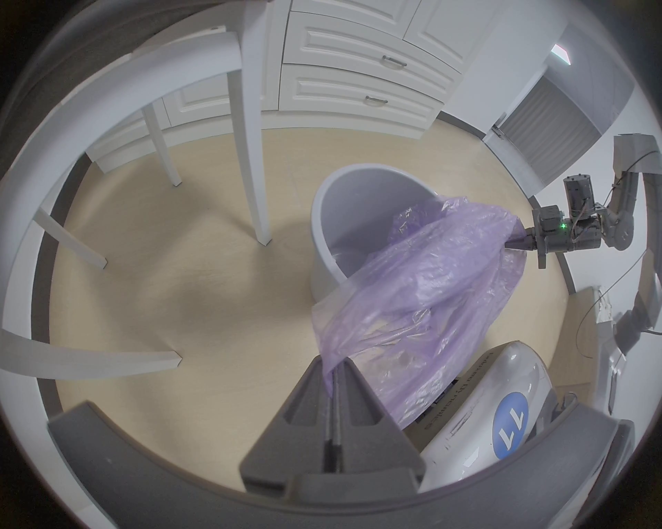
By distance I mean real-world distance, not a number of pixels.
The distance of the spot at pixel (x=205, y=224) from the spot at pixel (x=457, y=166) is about 1271 mm.
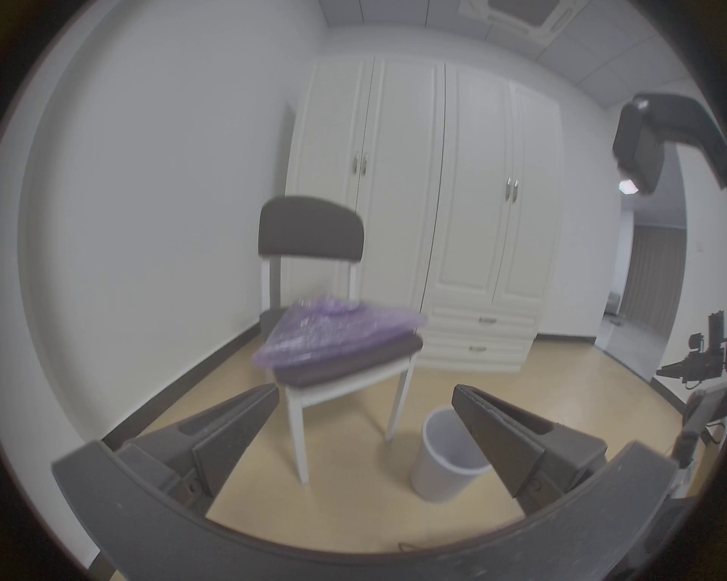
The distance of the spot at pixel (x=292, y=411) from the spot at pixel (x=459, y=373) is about 1050 mm.
